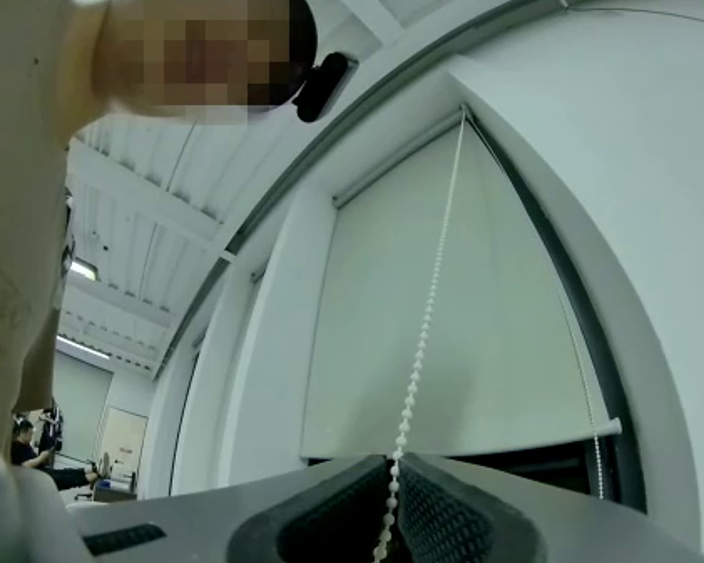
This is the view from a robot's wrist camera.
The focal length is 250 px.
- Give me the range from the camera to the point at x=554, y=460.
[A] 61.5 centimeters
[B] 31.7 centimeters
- [A] 61.5 centimeters
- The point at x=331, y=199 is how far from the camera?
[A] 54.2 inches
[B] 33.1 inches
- [A] 54.2 inches
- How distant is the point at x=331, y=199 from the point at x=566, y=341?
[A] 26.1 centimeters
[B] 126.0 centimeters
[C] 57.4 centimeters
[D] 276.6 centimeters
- [B] 126.0 centimeters
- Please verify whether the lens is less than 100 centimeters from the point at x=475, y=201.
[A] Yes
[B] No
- [A] Yes
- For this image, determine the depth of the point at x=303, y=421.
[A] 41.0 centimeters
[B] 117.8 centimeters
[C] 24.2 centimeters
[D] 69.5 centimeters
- [D] 69.5 centimeters
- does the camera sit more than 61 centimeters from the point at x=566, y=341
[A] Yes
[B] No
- [B] No
